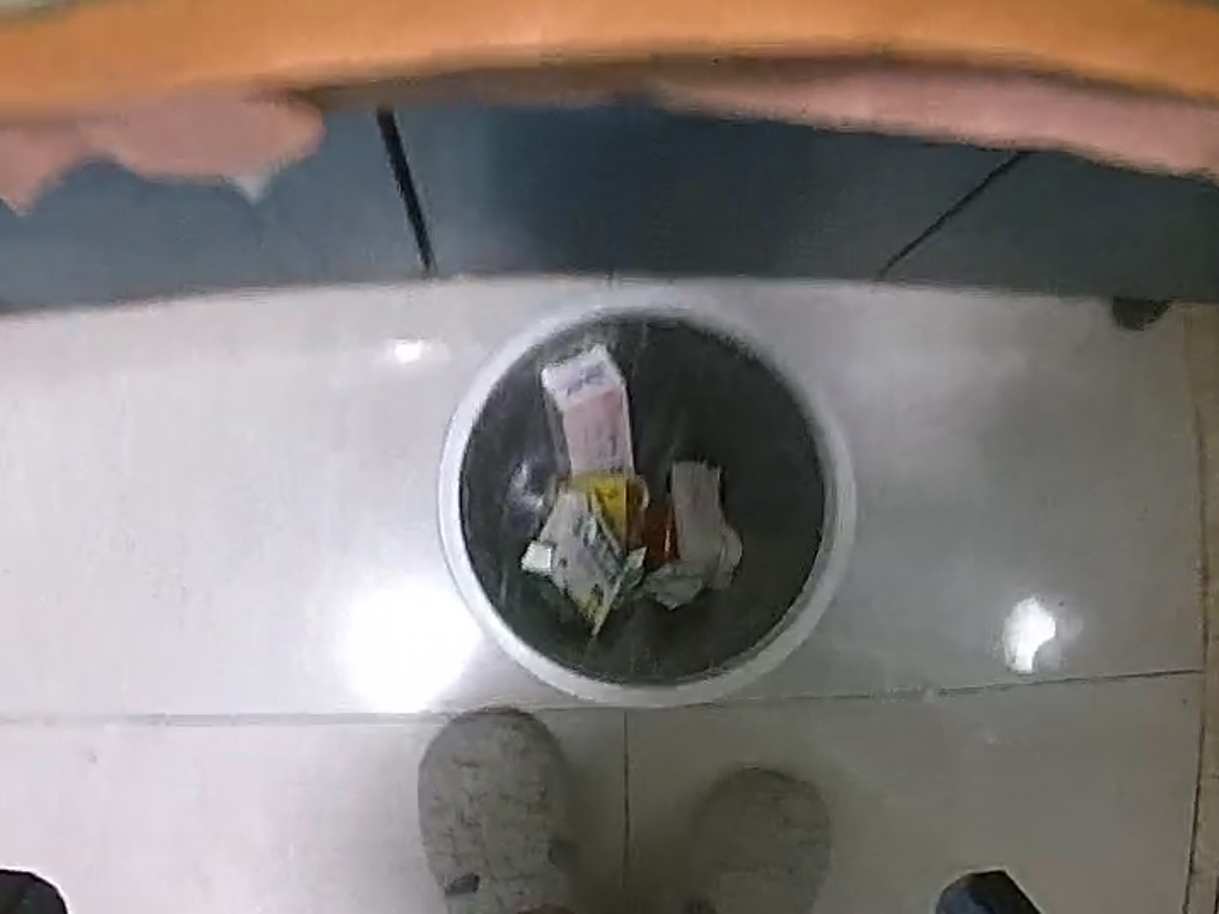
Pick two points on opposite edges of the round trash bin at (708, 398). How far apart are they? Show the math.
Real size: about 25.1 cm
Edge pixels: (502, 352), (779, 660)
Size in the image = sqrt((779 - 502)^2 + (660 - 352)^2) = 414 px
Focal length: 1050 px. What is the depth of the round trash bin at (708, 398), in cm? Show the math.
Distance from the camera = focal length * real size / size in the image = 1050 * 25.1 / 414 = 63.7 cm
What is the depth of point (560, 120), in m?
0.478
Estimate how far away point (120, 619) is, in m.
0.887
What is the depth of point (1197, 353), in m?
0.857
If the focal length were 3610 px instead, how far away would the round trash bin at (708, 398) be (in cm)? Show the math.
Distance from the camera = focal length * real size / size in the image = 3610 * 25.1 / 414 = 218.9 cm
